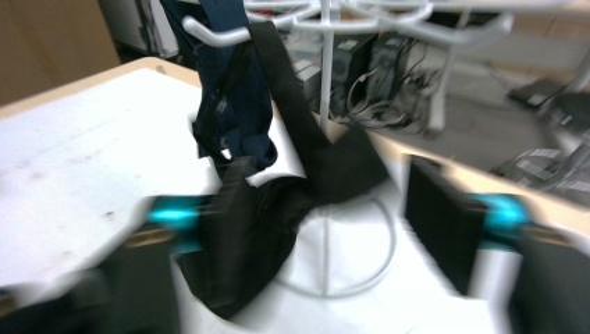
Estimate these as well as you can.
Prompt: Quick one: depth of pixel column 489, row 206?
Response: 6.9 cm.

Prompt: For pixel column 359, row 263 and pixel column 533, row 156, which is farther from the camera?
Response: Pixel column 533, row 156.

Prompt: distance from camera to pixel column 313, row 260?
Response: 27.2 cm.

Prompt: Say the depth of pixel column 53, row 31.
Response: 152.0 cm.

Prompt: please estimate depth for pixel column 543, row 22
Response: 179.8 cm.

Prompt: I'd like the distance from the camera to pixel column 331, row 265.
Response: 27.0 cm.

